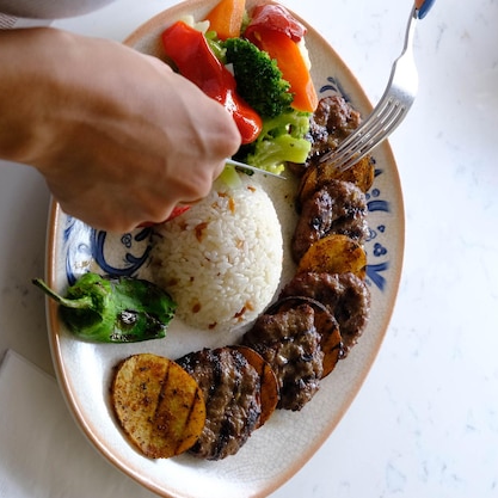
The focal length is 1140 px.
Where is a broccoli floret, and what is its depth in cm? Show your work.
Pixel: (258, 78)
Edges: (231, 38), (282, 112)
Size in pixels = √((282 − 231)² + (112 − 38)²) = 90 px
True size ≈ 5.6 cm
Distance from the camera = focal length × true size ÷ size in pixels = 1140 × 5.6 ÷ 90 = 70.9 cm
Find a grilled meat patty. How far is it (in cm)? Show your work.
Pixel: (225, 399)
Edges: (221, 348), (228, 455)
Size in pixels = √((228 − 221)² + (455 − 348)²) = 107 px
True size ≈ 6.7 cm
Distance from the camera = focal length × true size ÷ size in pixels = 1140 × 6.7 ÷ 107 = 71.4 cm
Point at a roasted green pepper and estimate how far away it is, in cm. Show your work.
Pixel: (114, 308)
Edges: (35, 284), (173, 317)
Size in pixels = √((173 − 35)² + (317 − 284)²) = 142 px
True size ≈ 8.4 cm
Distance from the camera = focal length × true size ÷ size in pixels = 1140 × 8.4 ÷ 142 = 67.4 cm
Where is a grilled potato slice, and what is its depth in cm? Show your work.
Pixel: (158, 405)
Edges: (130, 356), (183, 452)
Size in pixels = √((183 − 130)² + (452 − 356)²) = 110 px
True size ≈ 6.6 cm
Distance from the camera = focal length × true size ÷ size in pixels = 1140 × 6.6 ÷ 110 = 68.4 cm
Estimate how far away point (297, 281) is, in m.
0.782
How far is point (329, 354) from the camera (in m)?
0.776
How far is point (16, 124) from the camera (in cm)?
50.7
